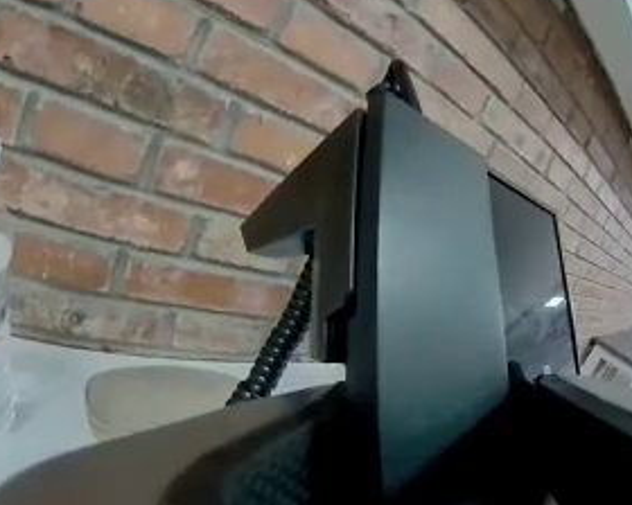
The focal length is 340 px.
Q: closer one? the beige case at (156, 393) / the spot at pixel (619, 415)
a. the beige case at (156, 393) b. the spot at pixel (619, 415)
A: b. the spot at pixel (619, 415)
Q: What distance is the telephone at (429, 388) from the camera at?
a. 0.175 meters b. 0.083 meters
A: b. 0.083 meters
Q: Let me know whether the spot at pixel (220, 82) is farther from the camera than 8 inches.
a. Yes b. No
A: a. Yes
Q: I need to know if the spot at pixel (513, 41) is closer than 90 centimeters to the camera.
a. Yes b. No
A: a. Yes
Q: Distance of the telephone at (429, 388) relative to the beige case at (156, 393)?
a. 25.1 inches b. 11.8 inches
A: b. 11.8 inches
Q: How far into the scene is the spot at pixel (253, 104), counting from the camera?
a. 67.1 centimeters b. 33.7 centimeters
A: b. 33.7 centimeters
